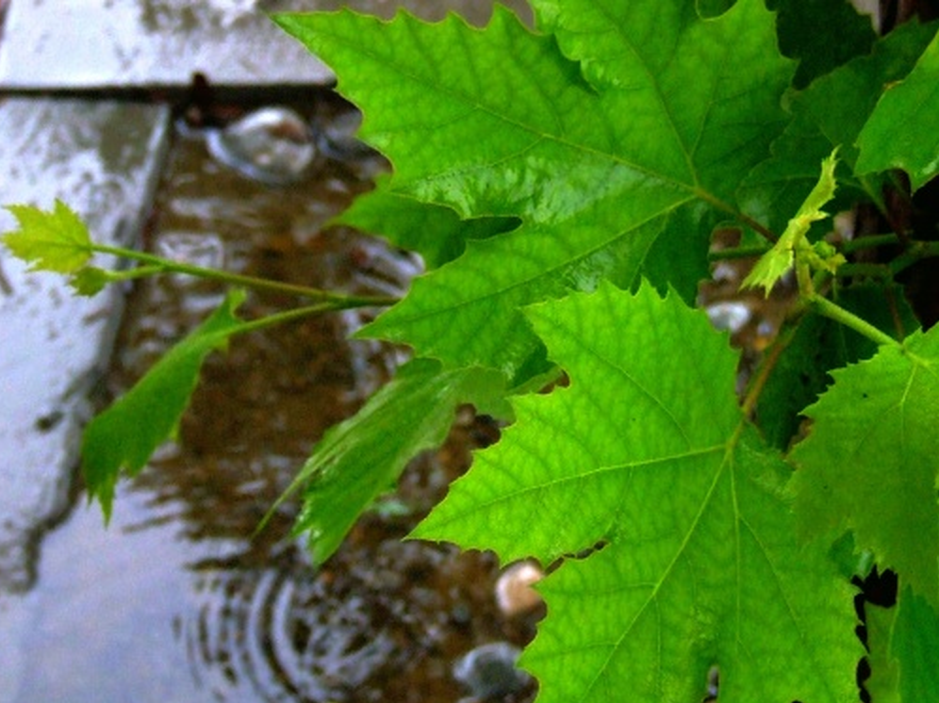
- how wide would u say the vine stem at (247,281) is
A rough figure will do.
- 3 mm.
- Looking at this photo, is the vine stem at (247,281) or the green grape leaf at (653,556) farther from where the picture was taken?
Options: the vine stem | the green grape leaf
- the vine stem
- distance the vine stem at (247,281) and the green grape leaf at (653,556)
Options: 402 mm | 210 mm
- 210 mm
